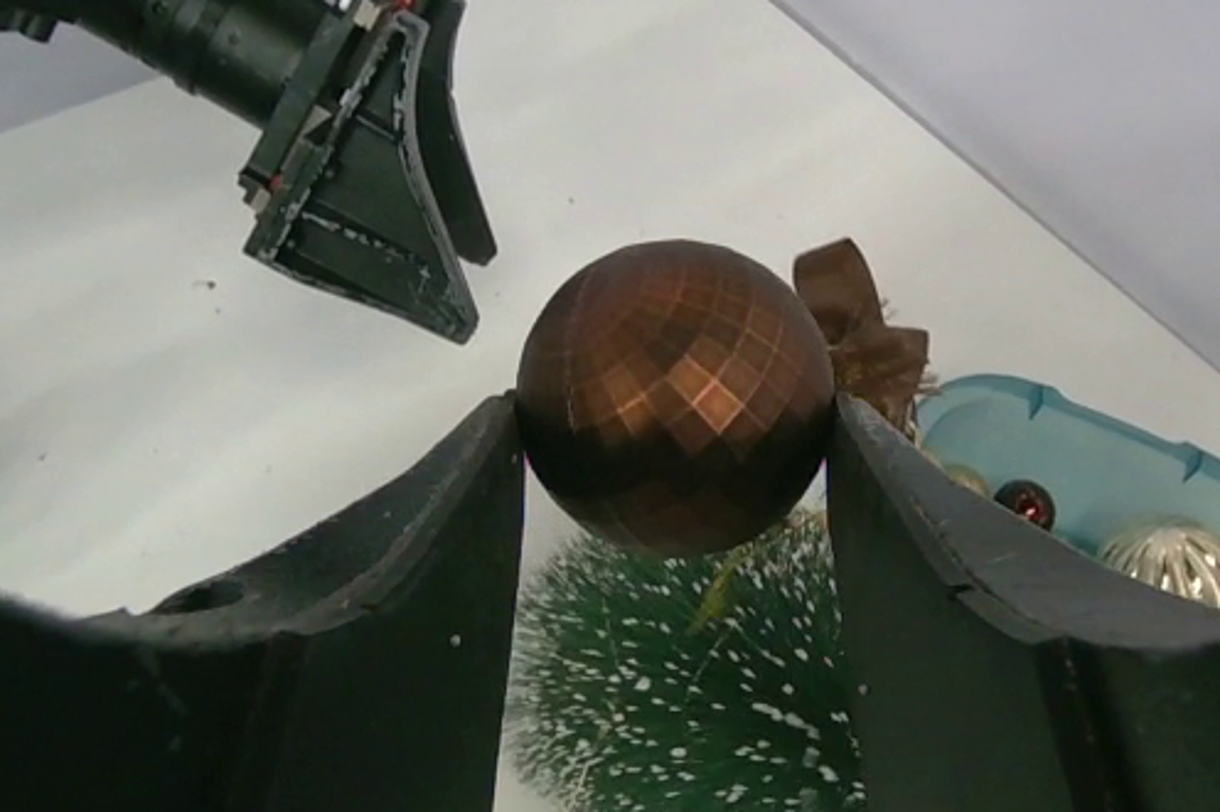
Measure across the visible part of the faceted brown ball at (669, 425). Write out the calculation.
Physical size ≈ 4.5 cm
Edges: (649, 553), (700, 244)
Size in the image = √((700 − 649)² + (553 − 244)²) = 313 px
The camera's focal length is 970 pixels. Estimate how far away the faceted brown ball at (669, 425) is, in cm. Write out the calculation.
Depth = focal length × physical size / size in the image = 970 × 4.5 / 313 = 13.9 cm
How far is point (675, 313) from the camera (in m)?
0.132
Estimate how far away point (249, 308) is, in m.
0.575
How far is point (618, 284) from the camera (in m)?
0.136
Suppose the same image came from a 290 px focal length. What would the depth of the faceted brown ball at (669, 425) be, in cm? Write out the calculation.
Depth = focal length × physical size / size in the image = 290 × 4.5 / 313 = 4.2 cm
